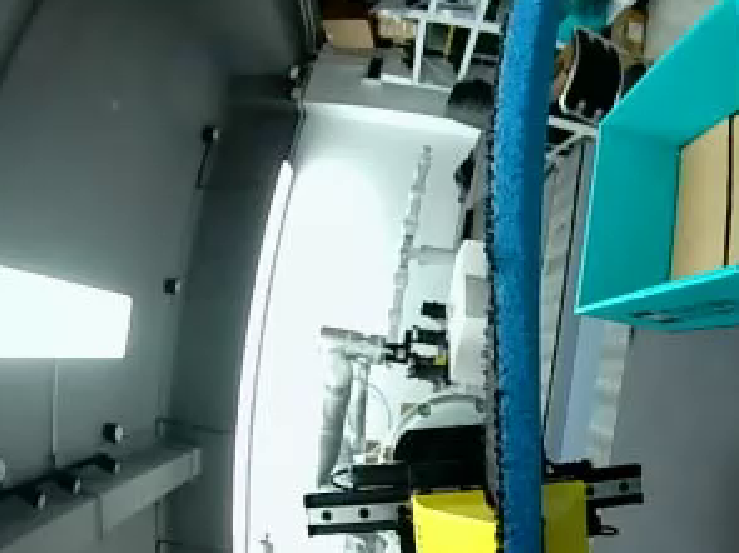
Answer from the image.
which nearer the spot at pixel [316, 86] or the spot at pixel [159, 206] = The spot at pixel [159, 206]
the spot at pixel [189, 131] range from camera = 15.0 feet
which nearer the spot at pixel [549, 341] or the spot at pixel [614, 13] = The spot at pixel [549, 341]
